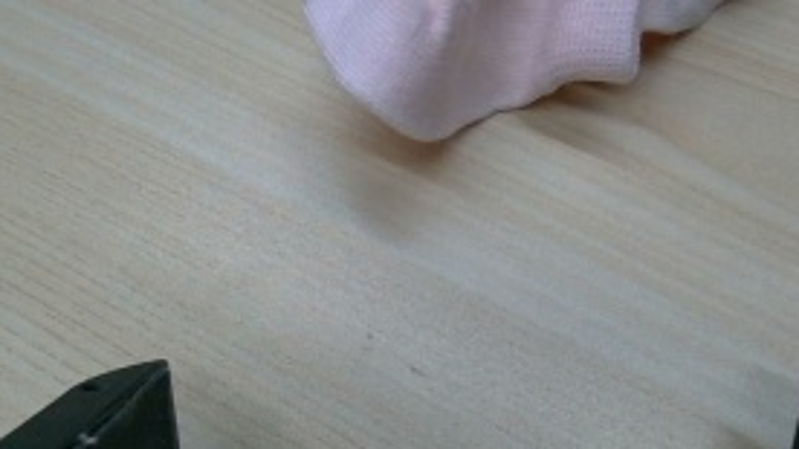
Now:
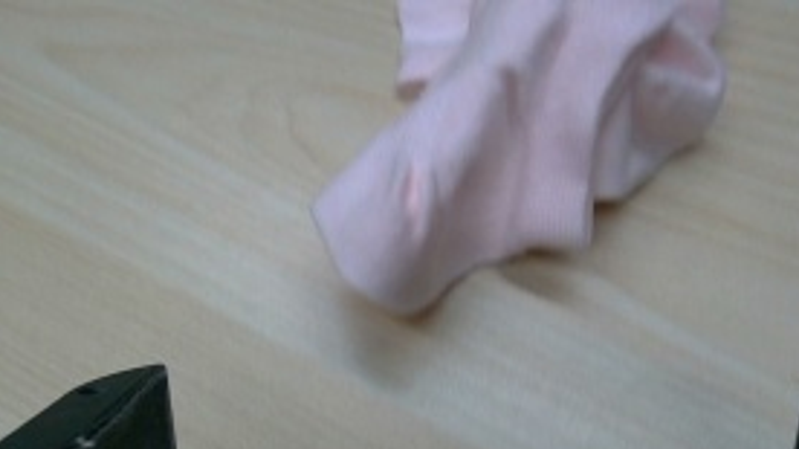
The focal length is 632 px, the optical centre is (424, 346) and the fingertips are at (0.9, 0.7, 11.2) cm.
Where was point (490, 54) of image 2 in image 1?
out of view
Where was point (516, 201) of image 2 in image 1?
[549, 24]
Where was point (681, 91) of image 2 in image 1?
out of view
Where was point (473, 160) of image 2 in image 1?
out of view
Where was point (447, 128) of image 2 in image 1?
out of view
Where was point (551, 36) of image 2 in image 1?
out of view
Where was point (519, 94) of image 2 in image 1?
out of view
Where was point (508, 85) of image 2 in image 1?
out of view
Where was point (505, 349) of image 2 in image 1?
[529, 200]
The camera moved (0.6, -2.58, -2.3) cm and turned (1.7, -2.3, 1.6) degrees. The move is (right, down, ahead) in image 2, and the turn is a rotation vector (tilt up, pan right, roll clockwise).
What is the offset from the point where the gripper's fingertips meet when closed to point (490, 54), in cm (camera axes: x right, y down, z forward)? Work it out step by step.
In image 1: out of view, so can't triangulate
Estimated depth ≈ 13.5 cm
Right of the camera = (x - centre x) × depth / focal length = (490 - 424) × 13.5 / 632 = 1.4 cm
Down from the camera = (y - centre y) × depth / focal length = (54 - 346) × 13.5 / 632 = -6.2 cm
From the fingertips = (right, down, depth) - fingertips = (1.4, -6.2, 13.5) - (0.9, 0.7, 11.2) = (0.5, -6.9, 2.3) cm
Between the fingers? no
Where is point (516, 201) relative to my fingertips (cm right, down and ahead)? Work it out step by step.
In image 1: (549, 24)
Lens distortion: small
With the camera's turn undone = (549, 24) rotated by (-1.7, 2.3, -1.6) degrees = (565, 41)
Disparity in y = 41 - 201 = -160 px
Pixels from centre = 41 - 346 = -305 px
Depth = (focal length × move down - pixels from centre × move ahead) / disparity = (632 × (-2.58) - (-305) × (-2.3)) / (-160) = (-1630.56 - 701.5) / (-160) = -2332.06 / (-160) = 14.6 cm
Right of the camera = (x - centre x) × depth / focal length = (516 - 424) × 14.6 / 632 = 2.1 cm
Down from the camera = (y - centre y) × depth / focal length = (201 - 346) × 14.6 / 632 = -3.3 cm
From the fingertips = (right, down, depth) - fingertips = (2.1, -3.3, 14.6) - (0.9, 0.7, 11.2) = (1.2, -4.0, 3.4) cm
Between the fingers? no
